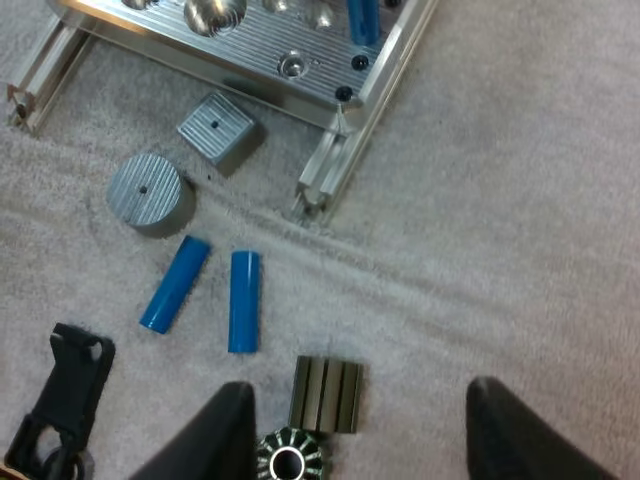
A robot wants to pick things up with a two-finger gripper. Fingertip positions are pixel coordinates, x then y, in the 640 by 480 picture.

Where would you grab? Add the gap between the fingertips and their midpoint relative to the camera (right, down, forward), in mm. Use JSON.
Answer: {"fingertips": [[217, 305], [276, 303]], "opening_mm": 39, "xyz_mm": [-52, 35, 392]}

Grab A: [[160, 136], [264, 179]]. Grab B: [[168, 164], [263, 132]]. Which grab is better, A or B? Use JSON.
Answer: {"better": "A", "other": "blocked"}

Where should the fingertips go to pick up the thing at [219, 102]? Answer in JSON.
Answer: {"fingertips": [[167, 119], [266, 180]]}

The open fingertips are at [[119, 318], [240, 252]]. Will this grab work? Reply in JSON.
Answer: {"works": false, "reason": "blocked"}

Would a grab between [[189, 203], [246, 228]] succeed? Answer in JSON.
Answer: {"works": false, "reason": "misses"}

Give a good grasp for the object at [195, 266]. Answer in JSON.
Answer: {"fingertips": [[154, 274], [204, 298]]}

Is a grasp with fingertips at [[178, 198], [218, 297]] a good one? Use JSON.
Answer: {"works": false, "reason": "finger_hits_object"}

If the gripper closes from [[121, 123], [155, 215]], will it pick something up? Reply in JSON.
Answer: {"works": false, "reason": "finger_hits_object"}

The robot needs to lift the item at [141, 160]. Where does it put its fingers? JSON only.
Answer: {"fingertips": [[145, 151], [169, 251]]}

